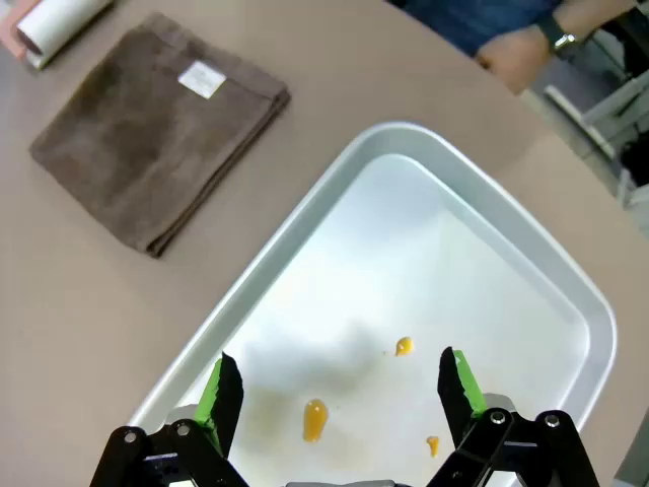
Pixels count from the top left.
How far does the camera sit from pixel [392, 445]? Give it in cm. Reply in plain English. It's about 22.5 centimetres away.
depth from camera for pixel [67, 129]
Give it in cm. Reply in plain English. 26.6 centimetres, roughly.
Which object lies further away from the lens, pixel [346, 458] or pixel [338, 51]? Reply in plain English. I'd go with pixel [338, 51].
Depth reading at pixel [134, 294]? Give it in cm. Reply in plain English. Roughly 24.7 centimetres from the viewpoint.
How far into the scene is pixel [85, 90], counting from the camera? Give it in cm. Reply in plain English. About 26.4 centimetres from the camera.
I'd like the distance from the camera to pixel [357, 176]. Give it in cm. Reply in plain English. Depth: 25.6 centimetres.
